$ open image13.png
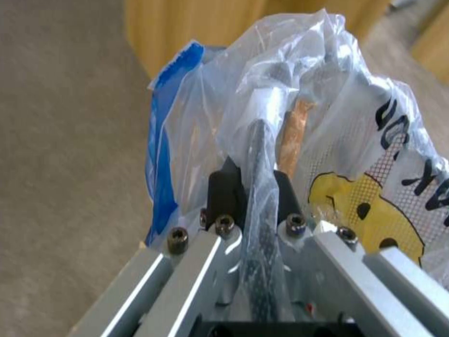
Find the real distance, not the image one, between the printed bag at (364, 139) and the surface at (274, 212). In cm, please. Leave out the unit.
14.0
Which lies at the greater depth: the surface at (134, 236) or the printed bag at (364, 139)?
surface at (134, 236)
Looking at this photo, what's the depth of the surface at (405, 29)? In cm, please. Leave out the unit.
131.2
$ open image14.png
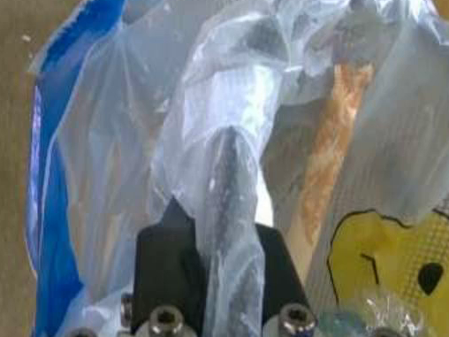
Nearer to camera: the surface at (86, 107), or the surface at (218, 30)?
surface at (218, 30)
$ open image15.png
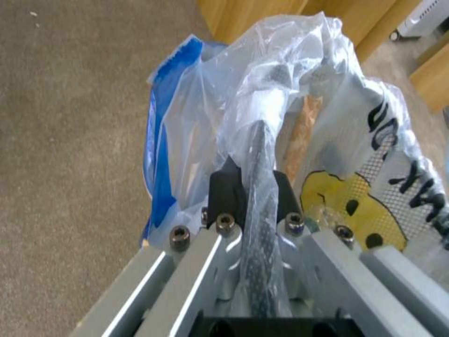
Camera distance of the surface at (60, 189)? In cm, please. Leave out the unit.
43.5
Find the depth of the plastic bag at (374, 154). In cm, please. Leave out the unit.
20.1
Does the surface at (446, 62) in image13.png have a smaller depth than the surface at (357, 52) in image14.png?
no
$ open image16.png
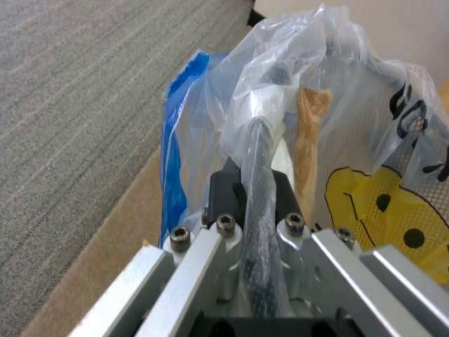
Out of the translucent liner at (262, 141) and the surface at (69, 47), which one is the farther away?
surface at (69, 47)
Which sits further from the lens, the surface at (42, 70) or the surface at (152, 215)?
surface at (42, 70)
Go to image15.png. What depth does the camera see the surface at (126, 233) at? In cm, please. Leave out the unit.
45.8
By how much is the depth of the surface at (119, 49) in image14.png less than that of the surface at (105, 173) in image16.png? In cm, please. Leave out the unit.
38.3
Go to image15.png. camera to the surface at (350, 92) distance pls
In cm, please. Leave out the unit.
17.3
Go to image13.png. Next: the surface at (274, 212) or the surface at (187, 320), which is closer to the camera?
surface at (187, 320)
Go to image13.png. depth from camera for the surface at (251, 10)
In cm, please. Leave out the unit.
32.3
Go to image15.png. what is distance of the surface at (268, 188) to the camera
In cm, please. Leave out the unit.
10.1
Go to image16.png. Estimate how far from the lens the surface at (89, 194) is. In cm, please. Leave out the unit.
50.3
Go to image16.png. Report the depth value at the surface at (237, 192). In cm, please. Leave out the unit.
11.1
